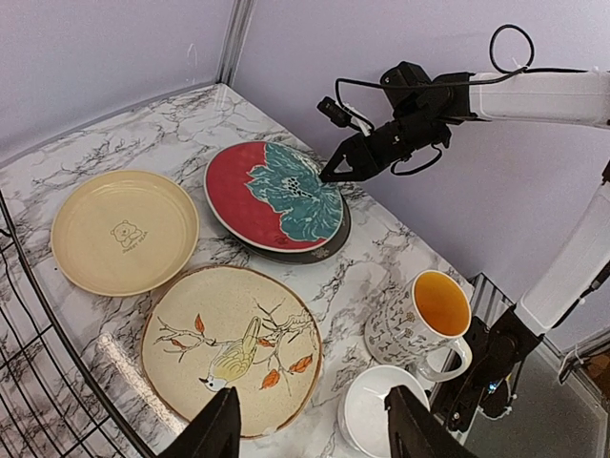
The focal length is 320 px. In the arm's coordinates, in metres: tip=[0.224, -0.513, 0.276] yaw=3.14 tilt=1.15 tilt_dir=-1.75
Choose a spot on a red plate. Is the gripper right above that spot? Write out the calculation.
Red plate: pixel (265, 191)
Going straight down, the gripper lands at: (225, 440)
Gap right in the image ≈ 0.012 m
Gap up in the image ≈ 0.340 m
Image right, in the arm's axes = (cos(yaw), sin(yaw)) = (cos(3.14), sin(3.14)) = (-1.000, 0.002)
Image up, in the arm's axes = (-sin(yaw), cos(yaw)) = (-0.002, -1.000)
Move = gap right × image right + gap up × image up = 0.012 × (-1.000, 0.002) + 0.340 × (-0.002, -1.000) = (-0.013, -0.340) m
New position = tip + move = (0.224, -0.513) + (-0.013, -0.340) = (0.211, -0.853) m
Distance to move = √((-0.013)² + (-0.340)²) = 0.340 m
Lined up (within 0.02 m)? 0.340 ≥ 0.02, so no
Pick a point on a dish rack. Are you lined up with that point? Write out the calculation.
Dish rack: pixel (100, 405)
Going straight down, the gripper lands at: (225, 440)
Gap right in the image ≈ -0.137 m
Gap up in the image ≈ 0.011 m
Image right, in the arm's axes = (cos(yaw), sin(yaw)) = (cos(3.14), sin(3.14)) = (-1.000, 0.002)
Image up, in the arm's axes = (-sin(yaw), cos(yaw)) = (-0.002, -1.000)
Move = gap right × image right + gap up × image up = -0.137 × (-1.000, 0.002) + 0.011 × (-0.002, -1.000) = (0.137, -0.011) m
New position = tip + move = (0.224, -0.513) + (0.137, -0.011) = (0.361, -0.524) m
Distance to move = √(0.137² + (-0.011)²) = 0.137 m
Lined up (within 0.02 m)? 0.137 ≥ 0.02, so no
